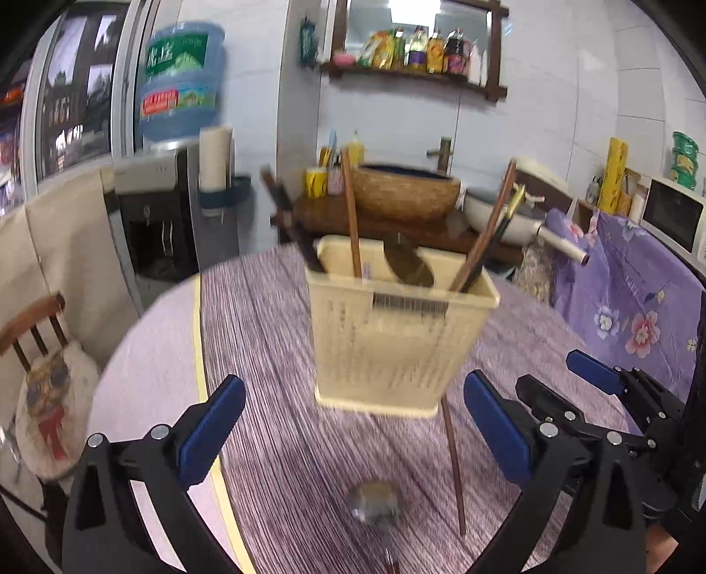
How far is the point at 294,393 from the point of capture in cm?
27.4

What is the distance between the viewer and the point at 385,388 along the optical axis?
9.48 inches

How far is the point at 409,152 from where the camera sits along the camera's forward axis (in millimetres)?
1003

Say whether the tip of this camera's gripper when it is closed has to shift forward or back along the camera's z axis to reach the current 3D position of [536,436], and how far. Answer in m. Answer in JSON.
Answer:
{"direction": "back", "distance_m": 0.073}

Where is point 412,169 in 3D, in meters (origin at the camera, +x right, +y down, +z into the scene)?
(0.229, -0.494, 0.952)

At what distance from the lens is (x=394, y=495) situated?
18.4 cm

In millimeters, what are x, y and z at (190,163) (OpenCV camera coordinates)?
(-422, -345, 542)

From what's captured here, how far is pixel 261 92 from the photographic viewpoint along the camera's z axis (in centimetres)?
61.6

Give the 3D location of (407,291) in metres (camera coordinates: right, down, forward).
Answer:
(0.035, -0.004, 0.176)

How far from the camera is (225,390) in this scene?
0.089 meters

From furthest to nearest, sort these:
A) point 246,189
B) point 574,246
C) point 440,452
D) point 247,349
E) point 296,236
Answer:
point 246,189 → point 574,246 → point 247,349 → point 440,452 → point 296,236

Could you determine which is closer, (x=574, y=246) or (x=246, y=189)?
(x=574, y=246)

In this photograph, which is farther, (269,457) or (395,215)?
(395,215)

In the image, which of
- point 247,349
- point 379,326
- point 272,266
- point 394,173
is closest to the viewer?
point 379,326

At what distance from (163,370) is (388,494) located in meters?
0.287

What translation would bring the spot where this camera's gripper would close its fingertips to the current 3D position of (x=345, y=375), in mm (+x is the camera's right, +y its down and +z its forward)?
(-7, 36, 105)

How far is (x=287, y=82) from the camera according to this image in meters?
0.635

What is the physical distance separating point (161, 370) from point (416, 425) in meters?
0.305

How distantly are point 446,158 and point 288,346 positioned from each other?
95.1 cm

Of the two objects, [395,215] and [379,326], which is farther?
[395,215]

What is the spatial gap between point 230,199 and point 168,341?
0.483m

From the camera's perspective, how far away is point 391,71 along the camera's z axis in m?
0.761

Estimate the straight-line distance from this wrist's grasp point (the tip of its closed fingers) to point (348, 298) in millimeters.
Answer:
64

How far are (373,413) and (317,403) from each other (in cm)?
5.9

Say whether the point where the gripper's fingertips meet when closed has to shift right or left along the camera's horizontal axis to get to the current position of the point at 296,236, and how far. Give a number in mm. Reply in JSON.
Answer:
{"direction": "left", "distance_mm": 34}

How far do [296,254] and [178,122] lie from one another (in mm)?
537

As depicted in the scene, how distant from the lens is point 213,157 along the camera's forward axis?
1.795 feet
